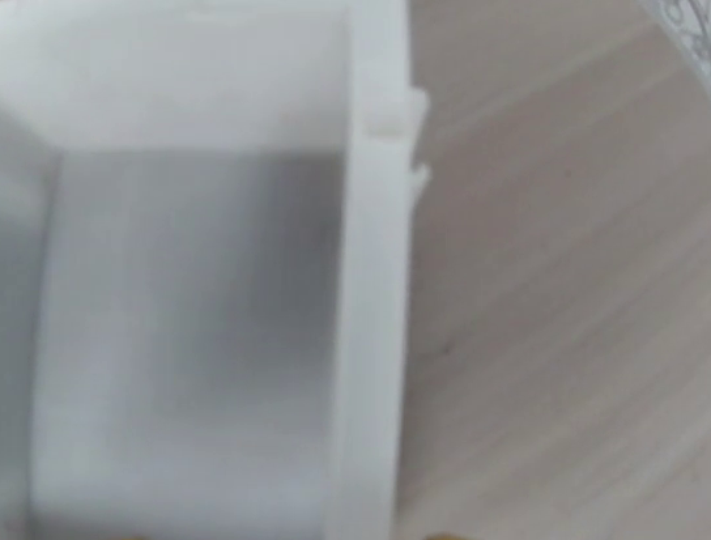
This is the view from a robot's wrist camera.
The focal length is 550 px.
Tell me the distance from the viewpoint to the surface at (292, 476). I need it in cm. Approximately 15.0 cm
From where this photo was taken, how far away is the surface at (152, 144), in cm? Approximately 16.4 cm
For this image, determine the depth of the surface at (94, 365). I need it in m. Approximately 0.154 m
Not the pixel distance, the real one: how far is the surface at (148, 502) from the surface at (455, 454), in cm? Approximately 9.4 cm
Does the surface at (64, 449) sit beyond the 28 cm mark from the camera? No
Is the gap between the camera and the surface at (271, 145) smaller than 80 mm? No
